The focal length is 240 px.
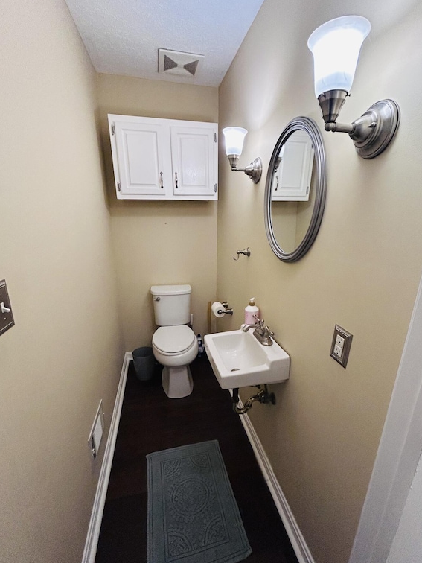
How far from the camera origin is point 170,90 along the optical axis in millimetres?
2064

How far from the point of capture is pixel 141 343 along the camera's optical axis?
8.38 feet

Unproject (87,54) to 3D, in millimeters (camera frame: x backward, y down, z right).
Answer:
(-1682, -1481, -808)

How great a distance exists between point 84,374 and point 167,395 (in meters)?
1.07

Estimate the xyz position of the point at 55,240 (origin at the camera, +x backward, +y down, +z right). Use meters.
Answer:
(-0.96, -0.16, -0.60)

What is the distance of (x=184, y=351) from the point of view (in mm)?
1912

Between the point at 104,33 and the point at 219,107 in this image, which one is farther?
the point at 219,107

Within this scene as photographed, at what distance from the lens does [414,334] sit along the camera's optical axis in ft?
1.77

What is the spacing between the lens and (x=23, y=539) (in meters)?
0.61

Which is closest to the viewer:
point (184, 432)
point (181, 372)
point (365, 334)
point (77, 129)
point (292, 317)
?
point (365, 334)

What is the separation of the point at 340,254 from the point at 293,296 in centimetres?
34

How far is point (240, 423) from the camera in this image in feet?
5.80

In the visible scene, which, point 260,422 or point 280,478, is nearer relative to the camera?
point 280,478

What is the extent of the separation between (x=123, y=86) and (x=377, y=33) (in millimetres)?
1962

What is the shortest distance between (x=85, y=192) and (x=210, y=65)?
4.25 feet

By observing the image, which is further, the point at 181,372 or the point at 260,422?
the point at 181,372

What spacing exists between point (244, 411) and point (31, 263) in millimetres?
1190

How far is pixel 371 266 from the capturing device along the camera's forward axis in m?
0.68

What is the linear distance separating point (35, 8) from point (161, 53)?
938mm

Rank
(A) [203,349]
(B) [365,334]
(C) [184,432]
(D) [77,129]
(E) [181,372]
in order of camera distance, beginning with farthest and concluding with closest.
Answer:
(A) [203,349] > (E) [181,372] > (C) [184,432] > (D) [77,129] > (B) [365,334]

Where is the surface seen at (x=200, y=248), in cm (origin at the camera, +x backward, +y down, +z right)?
(-241, -32, -10)

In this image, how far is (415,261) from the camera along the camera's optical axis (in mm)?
556

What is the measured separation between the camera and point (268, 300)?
1.34m
